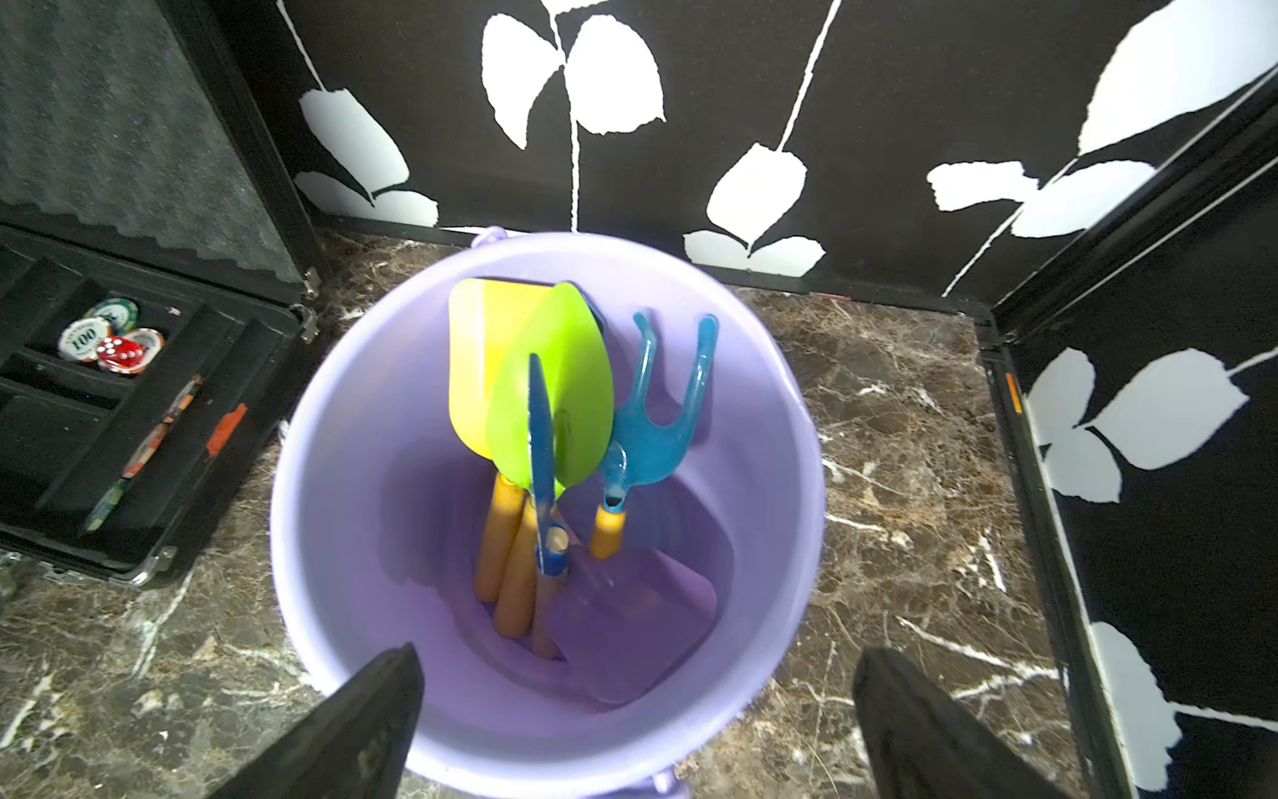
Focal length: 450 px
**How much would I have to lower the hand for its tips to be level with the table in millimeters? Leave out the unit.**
240

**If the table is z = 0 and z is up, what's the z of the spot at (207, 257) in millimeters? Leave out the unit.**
46

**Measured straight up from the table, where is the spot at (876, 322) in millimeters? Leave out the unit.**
0

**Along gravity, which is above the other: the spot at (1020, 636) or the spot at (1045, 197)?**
spot at (1045, 197)

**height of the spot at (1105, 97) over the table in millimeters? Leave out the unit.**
175

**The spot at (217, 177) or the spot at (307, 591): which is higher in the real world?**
spot at (307, 591)

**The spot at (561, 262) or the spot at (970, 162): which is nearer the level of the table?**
spot at (970, 162)

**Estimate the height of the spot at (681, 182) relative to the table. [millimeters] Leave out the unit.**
66

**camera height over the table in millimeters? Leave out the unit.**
347

